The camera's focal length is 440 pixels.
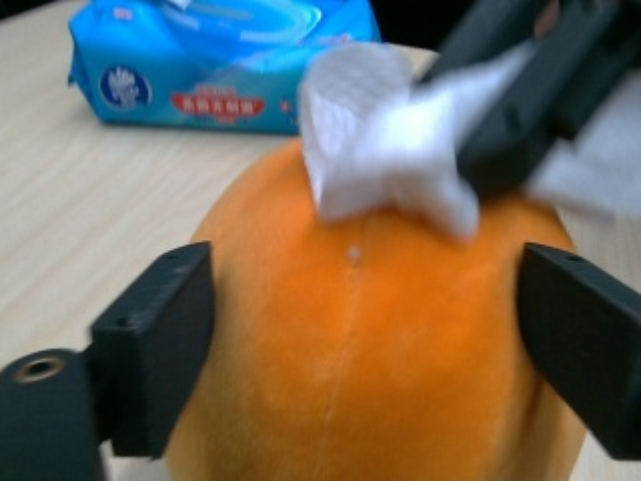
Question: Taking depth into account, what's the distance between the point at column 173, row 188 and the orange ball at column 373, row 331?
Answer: 20.7 cm

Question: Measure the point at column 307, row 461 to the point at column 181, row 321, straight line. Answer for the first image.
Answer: 3.2 cm

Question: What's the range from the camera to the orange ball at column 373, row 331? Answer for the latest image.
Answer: 8.4 cm

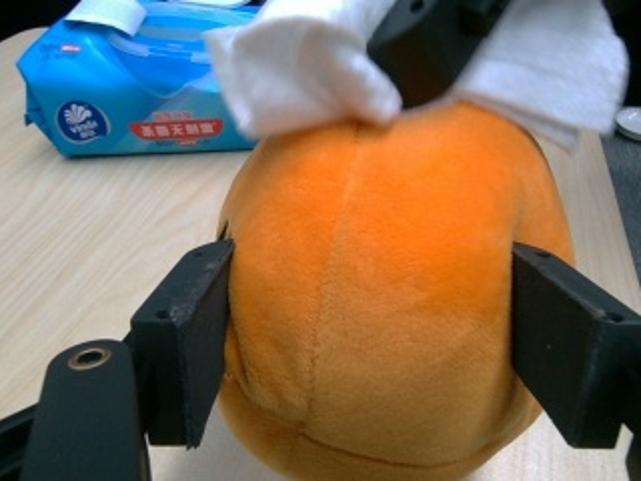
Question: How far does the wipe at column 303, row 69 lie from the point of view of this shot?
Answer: 8.7 cm

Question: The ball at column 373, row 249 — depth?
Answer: 7.6 cm

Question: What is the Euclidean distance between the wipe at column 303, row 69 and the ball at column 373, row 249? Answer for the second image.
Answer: 4.0 cm

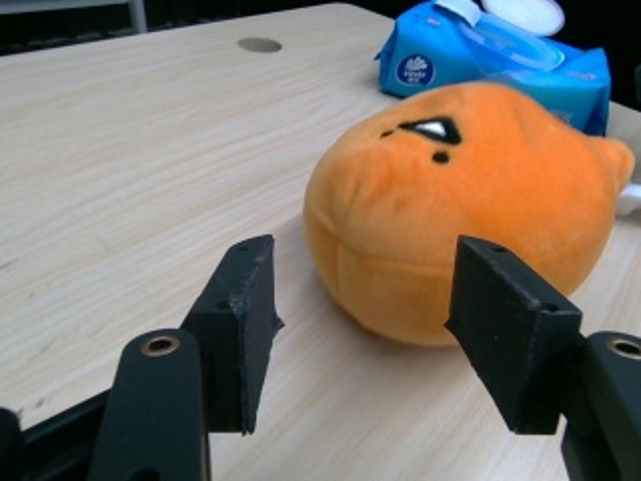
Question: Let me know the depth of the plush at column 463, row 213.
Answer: 15.8 cm

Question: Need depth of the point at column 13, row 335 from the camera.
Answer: 19.1 cm

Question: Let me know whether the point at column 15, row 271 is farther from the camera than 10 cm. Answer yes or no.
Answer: Yes

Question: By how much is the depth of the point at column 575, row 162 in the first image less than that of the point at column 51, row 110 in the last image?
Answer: 22.7 cm

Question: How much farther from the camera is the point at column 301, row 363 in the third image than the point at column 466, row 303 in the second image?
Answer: 12.1 cm

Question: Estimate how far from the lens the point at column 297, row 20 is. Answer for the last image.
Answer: 56.3 cm

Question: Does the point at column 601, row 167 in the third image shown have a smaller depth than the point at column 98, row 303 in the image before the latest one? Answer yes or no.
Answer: Yes

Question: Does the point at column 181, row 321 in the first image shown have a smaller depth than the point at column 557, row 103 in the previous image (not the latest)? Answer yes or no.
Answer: Yes

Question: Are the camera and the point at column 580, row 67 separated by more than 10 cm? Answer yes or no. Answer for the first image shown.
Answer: No

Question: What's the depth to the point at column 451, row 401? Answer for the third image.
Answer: 19.3 cm

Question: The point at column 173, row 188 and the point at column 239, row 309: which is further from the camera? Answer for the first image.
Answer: The point at column 173, row 188

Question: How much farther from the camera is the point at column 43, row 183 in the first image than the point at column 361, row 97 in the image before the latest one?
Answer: 17.3 cm

